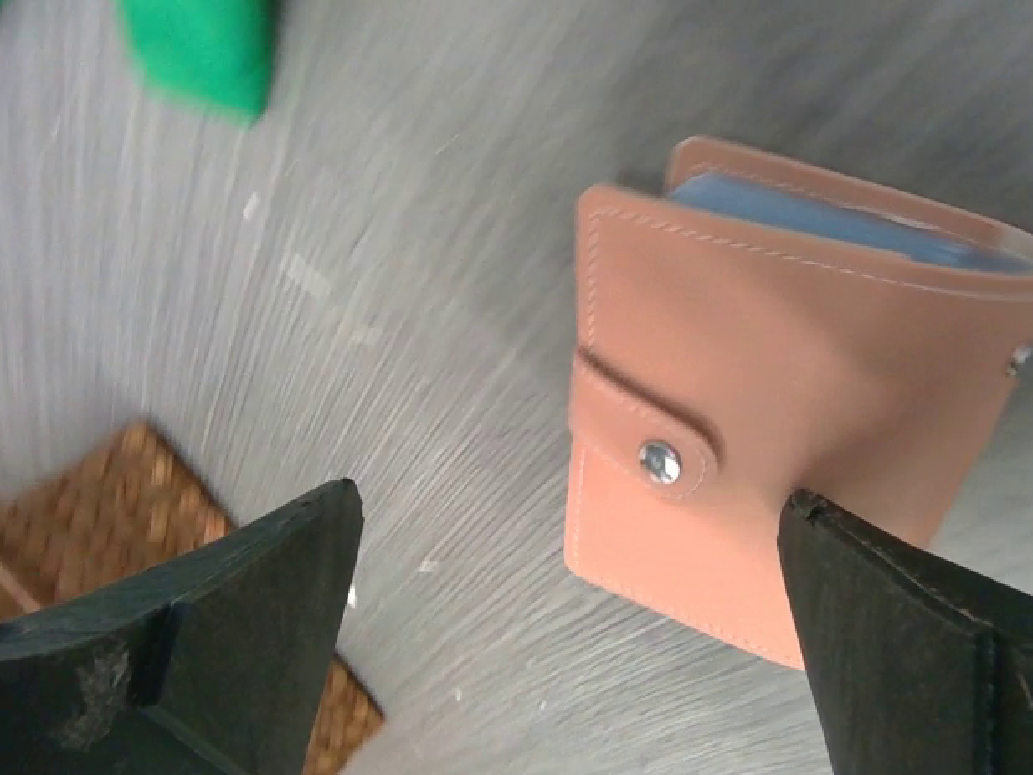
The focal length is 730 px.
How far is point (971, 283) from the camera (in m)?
0.11
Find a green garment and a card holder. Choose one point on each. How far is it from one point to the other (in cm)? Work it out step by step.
Green garment: at (201, 41), depth ≈ 16.2 cm
Card holder: at (799, 359), depth ≈ 12.4 cm
Offset across the image ≈ 14.4 cm
Depth offset = 16.2 - 12.4 = 3.8 cm
Total distance = sqrt(offset across the image^2 + depth offset^2) = sqrt(14.4^2 + 3.8^2) = 14.9 cm
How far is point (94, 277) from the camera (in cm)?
27.5
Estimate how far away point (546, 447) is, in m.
0.20
